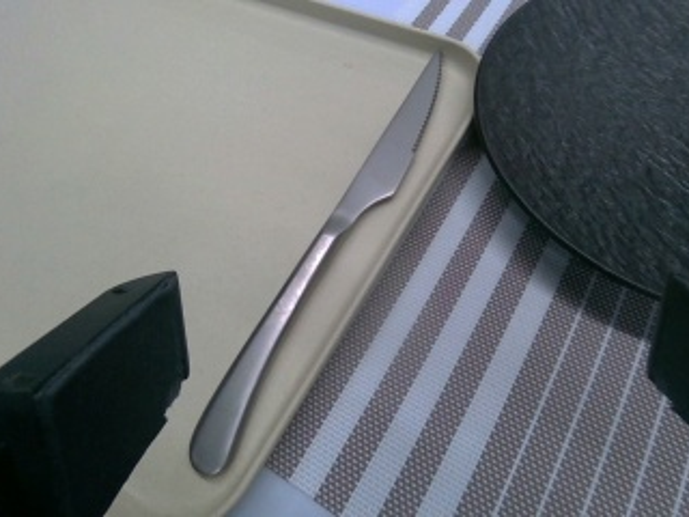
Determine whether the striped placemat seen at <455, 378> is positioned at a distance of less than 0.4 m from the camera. yes
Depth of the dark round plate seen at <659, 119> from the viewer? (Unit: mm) 214 mm
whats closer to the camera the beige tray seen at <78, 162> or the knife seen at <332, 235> the knife
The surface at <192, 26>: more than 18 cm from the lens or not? yes
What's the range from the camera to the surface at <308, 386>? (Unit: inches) 7 in
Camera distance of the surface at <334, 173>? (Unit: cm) 24 cm
